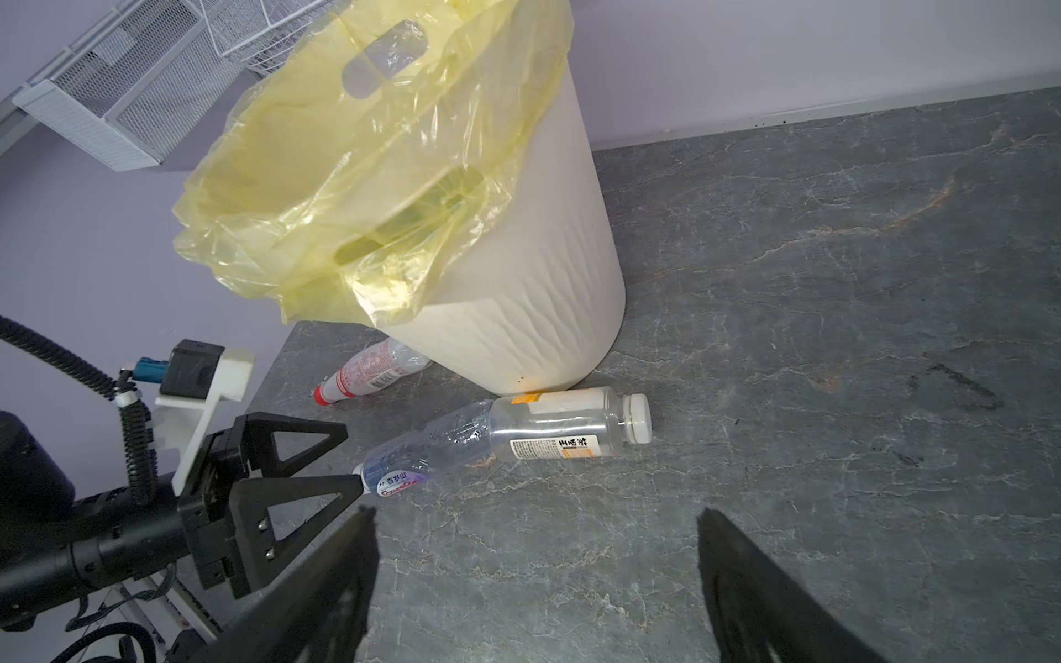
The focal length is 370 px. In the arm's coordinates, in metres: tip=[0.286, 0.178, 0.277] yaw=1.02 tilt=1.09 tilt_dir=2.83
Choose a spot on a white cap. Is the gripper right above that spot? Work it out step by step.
White cap: at (635, 404)
Spot straight below the gripper: (671, 560)
Offset right in the image ≈ -0.002 m
Offset up in the image ≈ 0.107 m
Image right, in the arm's axes = (cos(yaw), sin(yaw)) = (cos(1.02), sin(1.02)) = (0.523, 0.852)
Image up, in the arm's axes = (-sin(yaw), cos(yaw)) = (-0.852, 0.523)
Move = offset right × image right + offset up × image up = -0.002 × (0.523, 0.852) + 0.107 × (-0.852, 0.523) = (-0.092, 0.054) m
New position = tip + move = (0.286, 0.178) + (-0.092, 0.054) = (0.194, 0.232) m
Distance to move = √((-0.092)² + 0.054²) = 0.107 m
Lined up (within 0.02 m)? 0.107 ≥ 0.02, so no
